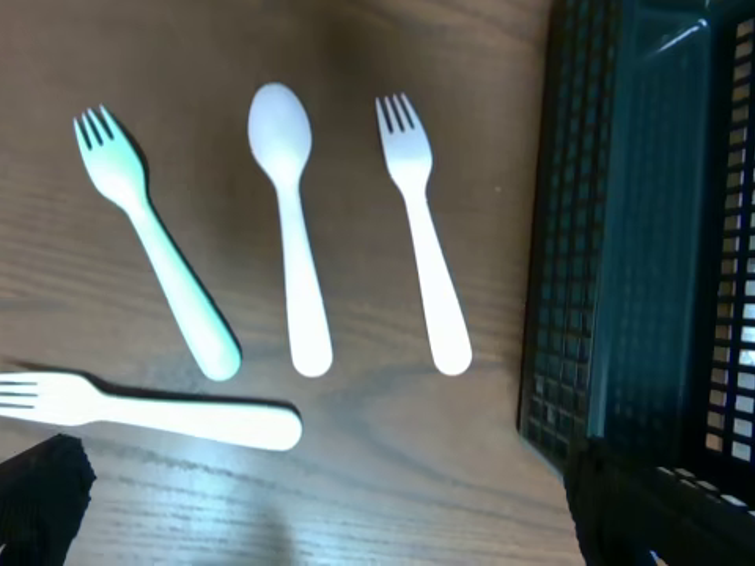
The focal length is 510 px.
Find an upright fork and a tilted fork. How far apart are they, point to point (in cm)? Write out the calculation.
Upright fork: at (425, 236), depth ≈ 28.7 cm
Tilted fork: at (156, 244), depth ≈ 27.2 cm
Offset across the image ≈ 14.6 cm
Depth offset = 28.7 - 27.2 = 1.5 cm
Total distance = √(offset across the image² + depth offset²) = √(14.6² + 1.5²) = 14.7 cm
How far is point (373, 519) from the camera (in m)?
0.28
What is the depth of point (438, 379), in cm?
28.8
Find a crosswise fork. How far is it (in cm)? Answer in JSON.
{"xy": [137, 412], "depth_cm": 26.8}
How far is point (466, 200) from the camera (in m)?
0.29
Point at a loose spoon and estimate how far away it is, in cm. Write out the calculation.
Position in the image: (291, 228)
Edge pixels: (274, 83), (303, 374)
Apparent span = √((303 - 274)² + (374 - 83)²) = 292 px
Actual span ≈ 16.0 cm
Distance from the camera = focal length × actual span / apparent span = 510 × 16.0 / 292 = 27.9 cm
